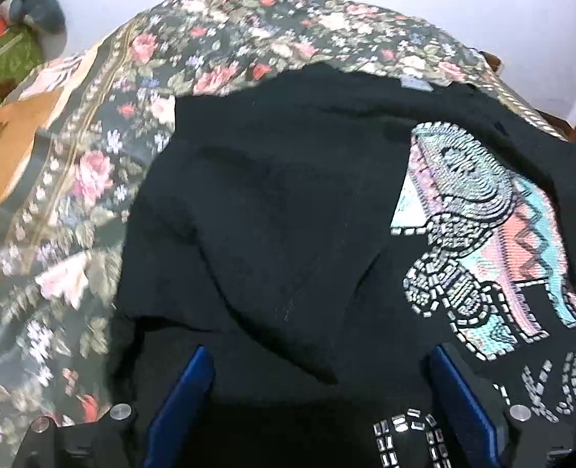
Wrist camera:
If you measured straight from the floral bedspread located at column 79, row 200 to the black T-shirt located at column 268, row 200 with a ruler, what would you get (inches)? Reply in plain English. I'd say 9.3 in.
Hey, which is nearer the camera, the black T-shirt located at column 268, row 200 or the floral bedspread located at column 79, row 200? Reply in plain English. The black T-shirt is nearer.
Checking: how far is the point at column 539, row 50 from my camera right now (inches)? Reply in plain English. Around 43.8 in.
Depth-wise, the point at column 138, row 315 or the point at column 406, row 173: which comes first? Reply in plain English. Should be the point at column 138, row 315.
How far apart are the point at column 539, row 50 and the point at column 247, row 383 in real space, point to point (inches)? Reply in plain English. My estimate is 81.1 in.
